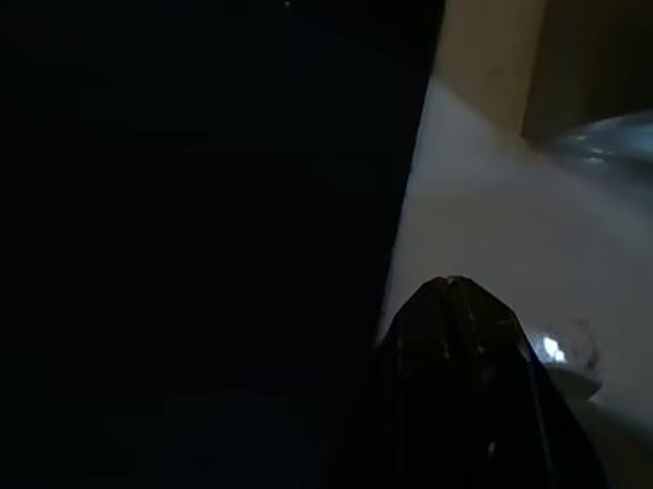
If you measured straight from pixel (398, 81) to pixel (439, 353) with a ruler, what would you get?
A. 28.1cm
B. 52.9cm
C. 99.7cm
B.
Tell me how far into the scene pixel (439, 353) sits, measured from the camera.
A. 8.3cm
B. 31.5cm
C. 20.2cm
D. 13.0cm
A.
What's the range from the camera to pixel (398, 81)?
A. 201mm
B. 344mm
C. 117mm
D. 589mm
D.
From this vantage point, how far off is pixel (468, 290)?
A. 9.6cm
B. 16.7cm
A.
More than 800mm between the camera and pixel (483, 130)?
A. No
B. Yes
A.
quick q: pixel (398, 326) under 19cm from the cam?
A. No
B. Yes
B.
